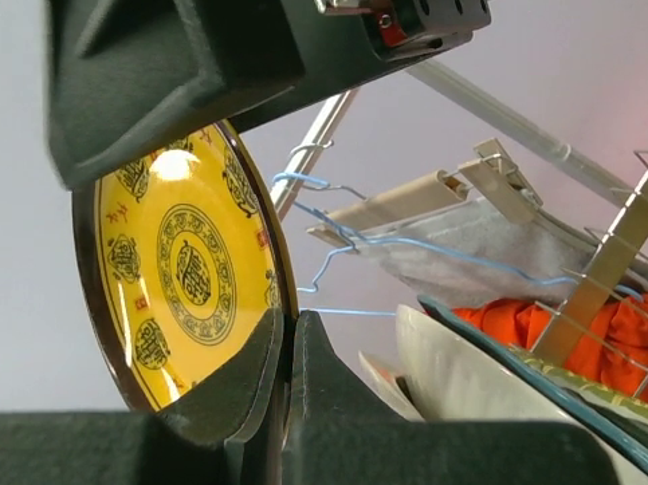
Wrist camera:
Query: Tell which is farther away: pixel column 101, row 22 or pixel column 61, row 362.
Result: Pixel column 61, row 362
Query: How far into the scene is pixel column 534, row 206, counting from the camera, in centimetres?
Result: 32.6 centimetres
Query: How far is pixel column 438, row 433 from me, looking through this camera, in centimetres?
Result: 3.3 centimetres
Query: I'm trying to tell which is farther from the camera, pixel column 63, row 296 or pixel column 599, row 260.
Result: Pixel column 63, row 296
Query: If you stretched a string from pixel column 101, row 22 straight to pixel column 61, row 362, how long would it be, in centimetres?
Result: 65.3 centimetres
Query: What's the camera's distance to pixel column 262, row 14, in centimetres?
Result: 8.0 centimetres
